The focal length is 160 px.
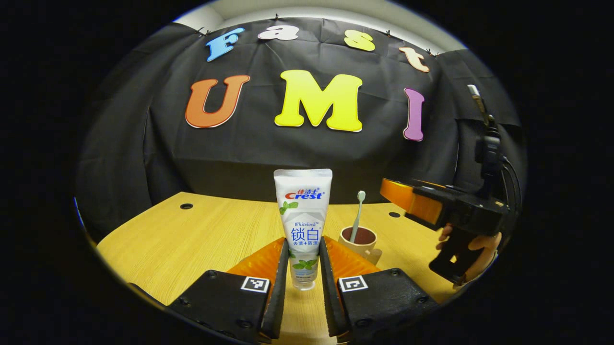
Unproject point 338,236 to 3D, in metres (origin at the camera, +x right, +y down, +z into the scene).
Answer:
(0.092, 0.187, 0.383)

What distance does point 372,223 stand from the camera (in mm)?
461

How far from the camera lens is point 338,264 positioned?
3.54 inches

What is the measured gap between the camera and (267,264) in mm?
90

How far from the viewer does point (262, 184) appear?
586 mm

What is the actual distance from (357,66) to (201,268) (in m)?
0.977

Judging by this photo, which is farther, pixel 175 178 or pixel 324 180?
pixel 175 178

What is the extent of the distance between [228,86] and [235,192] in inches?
20.74

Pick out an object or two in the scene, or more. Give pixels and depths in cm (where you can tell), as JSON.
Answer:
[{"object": "desktop", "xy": [192, 239], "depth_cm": 27.3}, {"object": "toothpaste", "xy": [303, 225], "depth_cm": 11.6}, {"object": "cup", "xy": [359, 242]}]

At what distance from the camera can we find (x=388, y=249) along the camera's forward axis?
309 mm

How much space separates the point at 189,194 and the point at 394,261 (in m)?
0.788

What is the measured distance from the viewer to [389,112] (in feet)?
1.841

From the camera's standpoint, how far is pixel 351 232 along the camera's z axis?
10.26 inches

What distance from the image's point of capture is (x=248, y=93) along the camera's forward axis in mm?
513

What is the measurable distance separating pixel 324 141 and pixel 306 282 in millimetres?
527

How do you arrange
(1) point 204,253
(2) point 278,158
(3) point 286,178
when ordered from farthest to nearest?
(2) point 278,158 > (1) point 204,253 > (3) point 286,178

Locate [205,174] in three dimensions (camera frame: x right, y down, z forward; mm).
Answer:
(-411, -7, 542)

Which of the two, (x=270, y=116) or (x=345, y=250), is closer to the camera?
(x=345, y=250)
